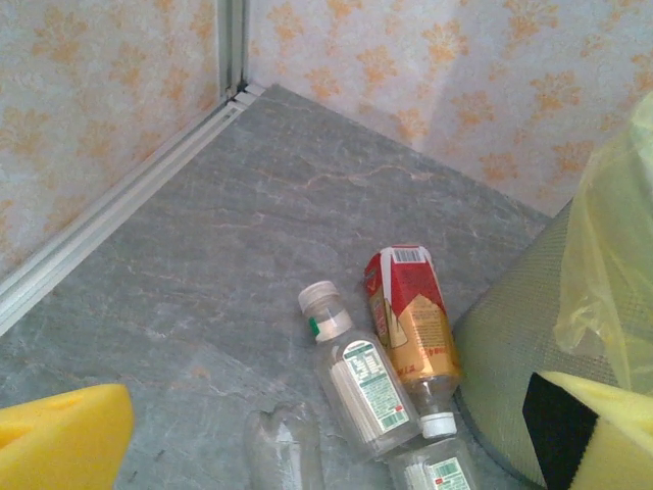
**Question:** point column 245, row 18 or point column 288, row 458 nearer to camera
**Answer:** Point column 288, row 458 is nearer.

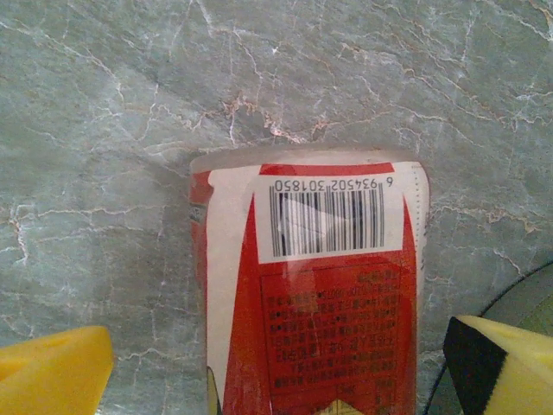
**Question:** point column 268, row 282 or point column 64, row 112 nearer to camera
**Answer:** Point column 268, row 282 is nearer.

